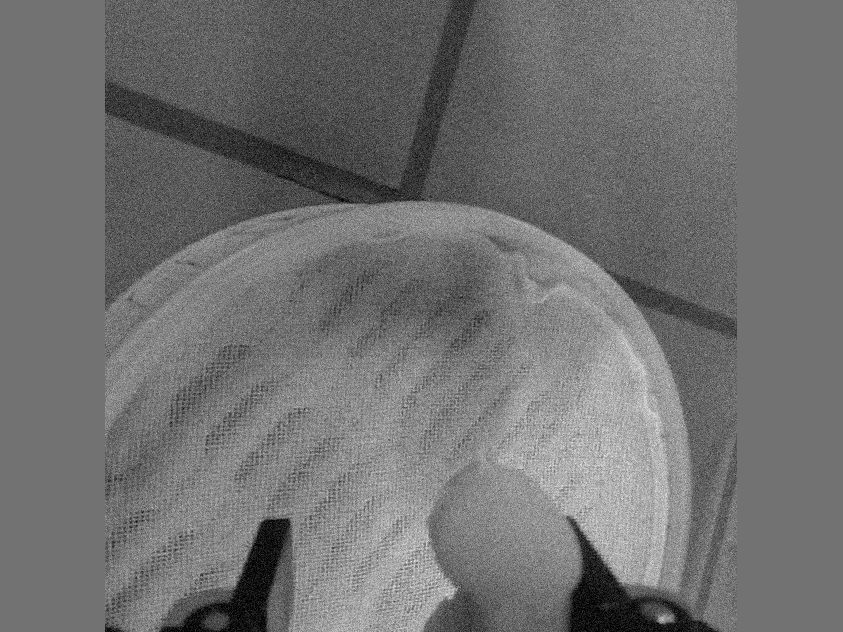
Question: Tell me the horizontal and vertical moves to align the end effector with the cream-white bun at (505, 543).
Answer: 19 millimetres right, then 10 millimetres up

